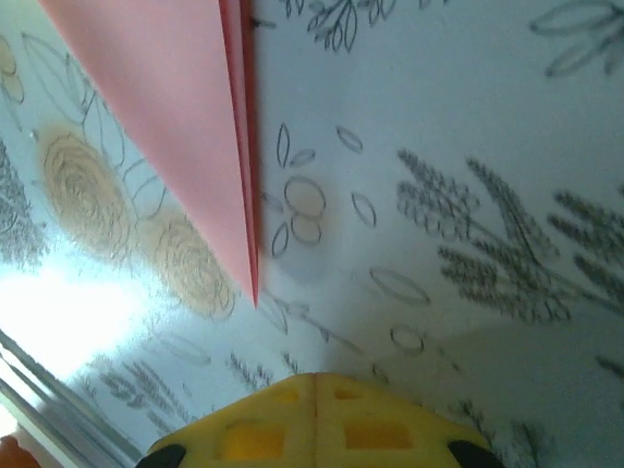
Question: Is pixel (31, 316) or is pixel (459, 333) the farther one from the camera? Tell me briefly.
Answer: Ranking pixel (31, 316) and pixel (459, 333) by depth, the farther comes out as pixel (31, 316).

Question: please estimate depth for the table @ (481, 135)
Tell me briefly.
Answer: Measured from the camera, the table @ (481, 135) is 58 mm away.

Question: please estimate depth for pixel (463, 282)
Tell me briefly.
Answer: Pixel (463, 282) lies at roughly 69 mm from the camera.

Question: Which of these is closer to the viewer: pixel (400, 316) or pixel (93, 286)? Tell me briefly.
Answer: Comparing pixel (400, 316) and pixel (93, 286), the smaller distance from the camera belongs to pixel (400, 316).

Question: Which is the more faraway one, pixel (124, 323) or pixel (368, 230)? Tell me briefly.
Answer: Measured from the camera, the farther of pixel (124, 323) and pixel (368, 230) is pixel (124, 323).

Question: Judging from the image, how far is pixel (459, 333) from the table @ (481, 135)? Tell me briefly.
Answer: The segment joining pixel (459, 333) and the table @ (481, 135) has a length of 34 mm.

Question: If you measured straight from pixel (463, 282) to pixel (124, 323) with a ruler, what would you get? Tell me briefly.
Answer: The actual distance between pixel (463, 282) and pixel (124, 323) is close to 111 mm.

